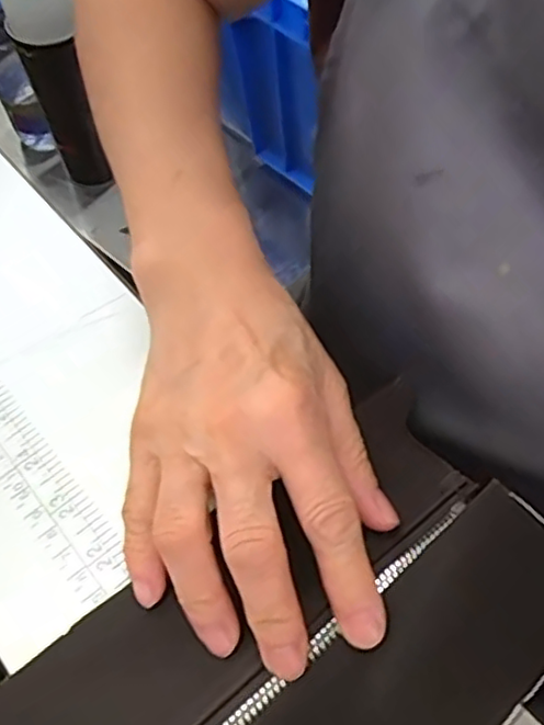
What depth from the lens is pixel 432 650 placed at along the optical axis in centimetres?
22.8

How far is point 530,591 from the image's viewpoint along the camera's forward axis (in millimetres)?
236

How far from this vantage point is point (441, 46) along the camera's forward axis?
222mm

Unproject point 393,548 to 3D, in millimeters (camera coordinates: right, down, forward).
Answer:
(43, 66, 251)

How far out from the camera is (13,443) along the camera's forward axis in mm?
281

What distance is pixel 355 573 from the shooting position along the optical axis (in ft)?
0.748

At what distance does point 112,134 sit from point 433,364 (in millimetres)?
167

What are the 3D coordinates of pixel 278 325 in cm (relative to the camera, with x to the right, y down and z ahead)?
(0.2, -1.3, 25.0)

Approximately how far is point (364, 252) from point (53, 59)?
410mm

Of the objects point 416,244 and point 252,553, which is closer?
point 252,553

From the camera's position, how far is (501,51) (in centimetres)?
20.9

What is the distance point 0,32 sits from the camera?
668 mm

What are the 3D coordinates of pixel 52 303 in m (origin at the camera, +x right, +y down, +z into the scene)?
(-0.097, -0.026, 0.318)

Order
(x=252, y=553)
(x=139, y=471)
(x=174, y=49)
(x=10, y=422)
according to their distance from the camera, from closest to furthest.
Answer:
(x=252, y=553), (x=139, y=471), (x=10, y=422), (x=174, y=49)

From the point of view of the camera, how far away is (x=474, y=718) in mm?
217

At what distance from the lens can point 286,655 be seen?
225mm

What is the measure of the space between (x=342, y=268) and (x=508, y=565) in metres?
0.136

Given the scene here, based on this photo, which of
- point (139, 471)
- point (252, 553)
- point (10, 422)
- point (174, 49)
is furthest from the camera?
point (174, 49)

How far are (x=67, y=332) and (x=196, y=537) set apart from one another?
0.126m

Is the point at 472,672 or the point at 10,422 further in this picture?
the point at 10,422

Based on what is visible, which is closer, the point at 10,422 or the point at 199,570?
the point at 199,570

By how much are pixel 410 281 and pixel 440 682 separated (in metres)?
0.134
